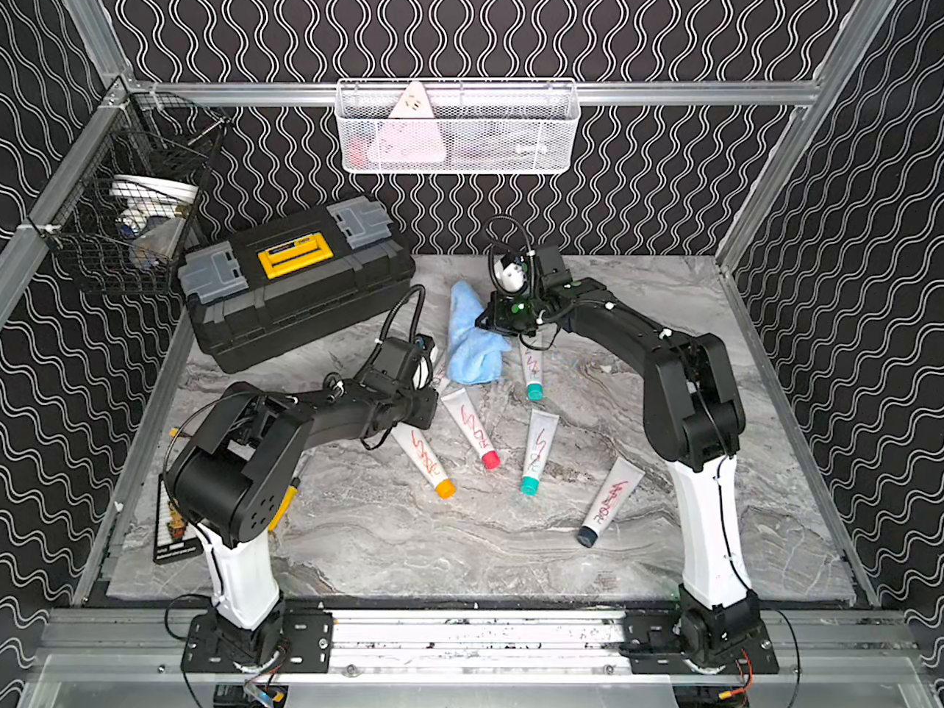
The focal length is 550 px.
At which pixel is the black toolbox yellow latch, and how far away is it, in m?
(297, 282), 0.963 m
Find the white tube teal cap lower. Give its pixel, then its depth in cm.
(541, 429), 95.3 cm
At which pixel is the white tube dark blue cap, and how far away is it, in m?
(626, 476), 0.912 m
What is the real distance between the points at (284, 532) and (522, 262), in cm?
56.4
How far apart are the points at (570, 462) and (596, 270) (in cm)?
47.0
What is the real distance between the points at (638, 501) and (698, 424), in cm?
34.7
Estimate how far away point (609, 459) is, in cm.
93.4
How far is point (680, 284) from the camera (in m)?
1.185
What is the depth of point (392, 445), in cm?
94.5
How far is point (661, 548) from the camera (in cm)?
84.1
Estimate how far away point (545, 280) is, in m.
0.841
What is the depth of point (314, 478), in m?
0.914
